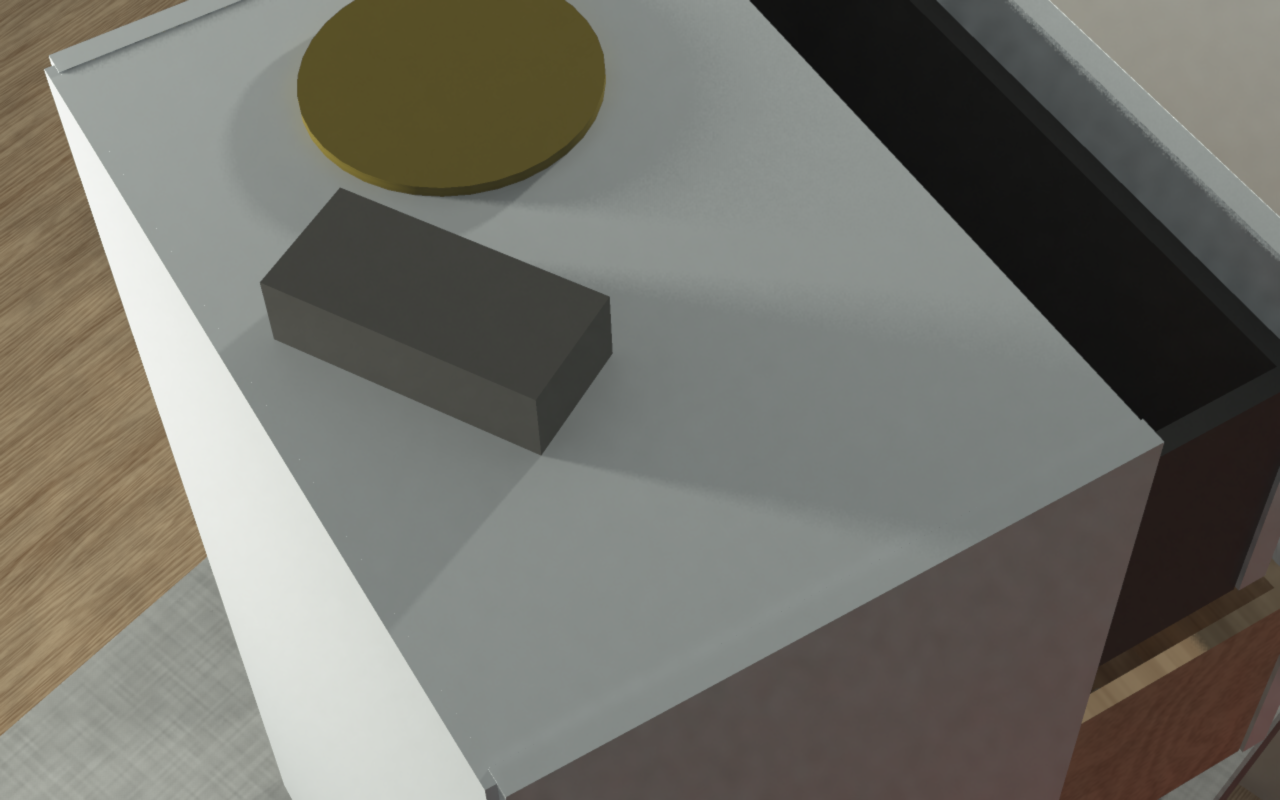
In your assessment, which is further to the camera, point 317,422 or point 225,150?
point 225,150

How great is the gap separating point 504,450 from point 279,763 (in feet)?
1.686

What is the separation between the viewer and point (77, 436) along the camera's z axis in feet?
7.155

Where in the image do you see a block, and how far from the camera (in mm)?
(439,319), 590 mm

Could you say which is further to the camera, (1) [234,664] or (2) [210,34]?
(1) [234,664]

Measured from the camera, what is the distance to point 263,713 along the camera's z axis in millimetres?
1015

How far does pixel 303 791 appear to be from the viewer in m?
1.005

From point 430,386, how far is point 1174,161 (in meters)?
0.251

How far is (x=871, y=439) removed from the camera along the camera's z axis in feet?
1.948

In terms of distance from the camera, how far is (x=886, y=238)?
63.9cm

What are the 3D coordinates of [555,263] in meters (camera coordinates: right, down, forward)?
(-0.025, -0.041, 0.636)

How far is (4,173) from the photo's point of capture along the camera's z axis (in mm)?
2408

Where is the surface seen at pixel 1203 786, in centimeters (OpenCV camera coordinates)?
(28.6, 19.6, 108.0)

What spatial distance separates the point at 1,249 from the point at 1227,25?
1.459 m

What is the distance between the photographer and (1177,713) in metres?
0.819

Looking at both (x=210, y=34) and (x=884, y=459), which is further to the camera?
(x=210, y=34)

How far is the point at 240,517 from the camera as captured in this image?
74.7 cm

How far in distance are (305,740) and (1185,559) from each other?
1.242ft
